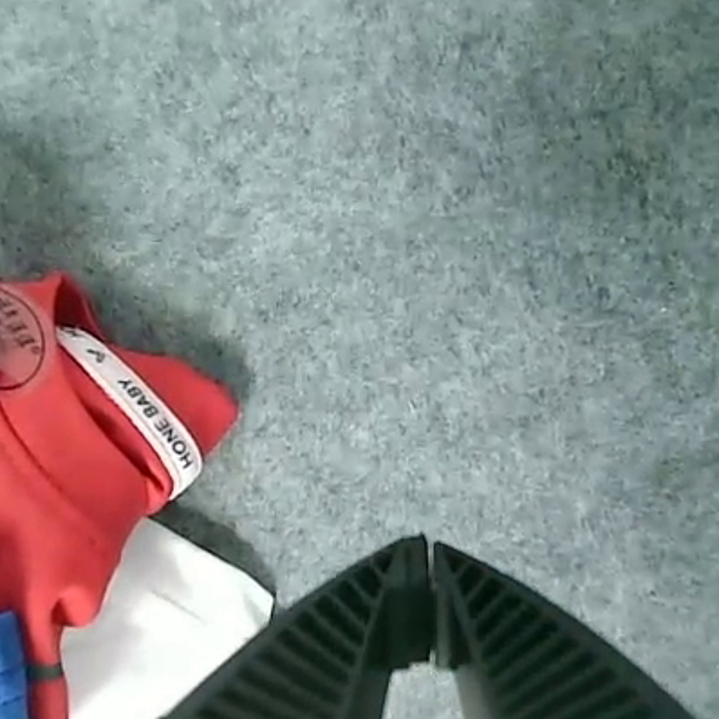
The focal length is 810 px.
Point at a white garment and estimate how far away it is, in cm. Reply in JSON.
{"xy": [156, 653], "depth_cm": 21.7}
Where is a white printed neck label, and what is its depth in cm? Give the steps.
Pixel: (127, 410)
Opposite edges: (84, 331), (193, 482)
Size in pixels = √((193 − 84)² + (482 − 331)²) = 186 px
True size ≈ 4.8 cm
Distance = focal length × true size / size in pixels = 810 × 4.8 / 186 = 20.9 cm
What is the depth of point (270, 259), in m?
0.222
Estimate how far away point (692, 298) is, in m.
0.217
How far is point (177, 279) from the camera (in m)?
0.224
